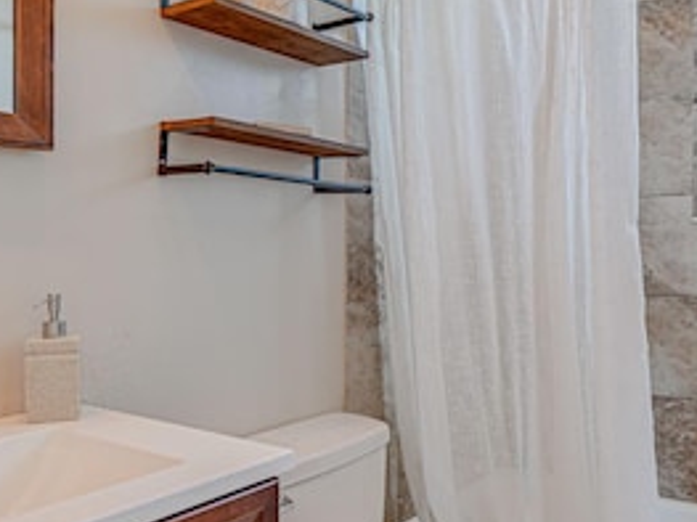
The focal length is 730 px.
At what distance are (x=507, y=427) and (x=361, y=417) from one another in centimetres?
37

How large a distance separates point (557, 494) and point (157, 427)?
37.6 inches

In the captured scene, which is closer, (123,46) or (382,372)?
(123,46)

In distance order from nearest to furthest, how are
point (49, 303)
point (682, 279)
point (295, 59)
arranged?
point (49, 303) < point (295, 59) < point (682, 279)

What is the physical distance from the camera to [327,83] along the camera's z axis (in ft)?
6.34

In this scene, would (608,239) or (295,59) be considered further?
(295,59)

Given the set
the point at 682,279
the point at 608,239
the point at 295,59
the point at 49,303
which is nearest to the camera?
the point at 49,303

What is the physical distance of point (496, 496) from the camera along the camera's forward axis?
1.76 metres

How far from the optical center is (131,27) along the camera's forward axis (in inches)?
57.9

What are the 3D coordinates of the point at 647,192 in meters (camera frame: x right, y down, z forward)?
(0.99, -0.23, 2.30)

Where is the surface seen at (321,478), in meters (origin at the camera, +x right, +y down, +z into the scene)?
(-0.05, 0.45, 1.52)

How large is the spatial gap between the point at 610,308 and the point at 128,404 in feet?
3.29

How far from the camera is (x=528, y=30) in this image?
1.65 m

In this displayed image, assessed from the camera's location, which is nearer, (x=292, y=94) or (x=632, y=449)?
(x=632, y=449)

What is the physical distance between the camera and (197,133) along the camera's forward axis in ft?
5.08

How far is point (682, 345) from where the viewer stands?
224 cm

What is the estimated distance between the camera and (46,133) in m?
1.32

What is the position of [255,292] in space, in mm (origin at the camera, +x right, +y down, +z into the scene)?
(-204, 73, 1733)

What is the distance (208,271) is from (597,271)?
844 millimetres

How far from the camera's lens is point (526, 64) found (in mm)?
1657

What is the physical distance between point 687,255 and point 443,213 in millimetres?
955

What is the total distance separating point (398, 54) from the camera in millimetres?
1857

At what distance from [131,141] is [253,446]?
2.28 ft
